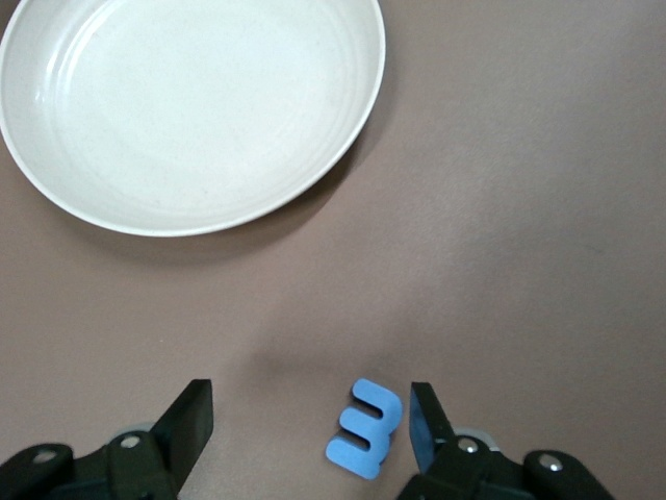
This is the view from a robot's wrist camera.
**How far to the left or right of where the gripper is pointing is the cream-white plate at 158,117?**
Left by 9 centimeters.

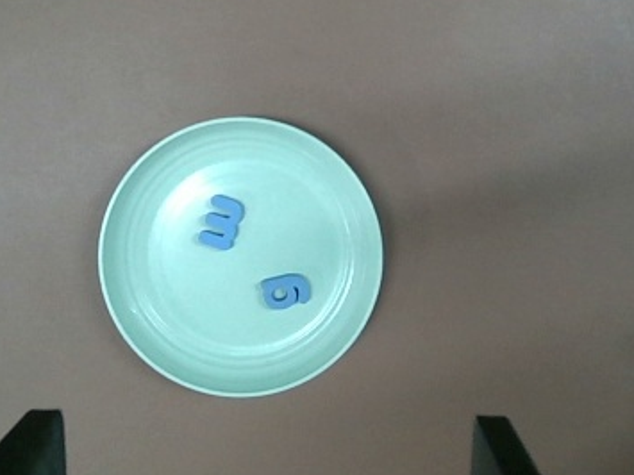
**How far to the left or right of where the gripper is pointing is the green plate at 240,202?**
Left by 4 centimeters.

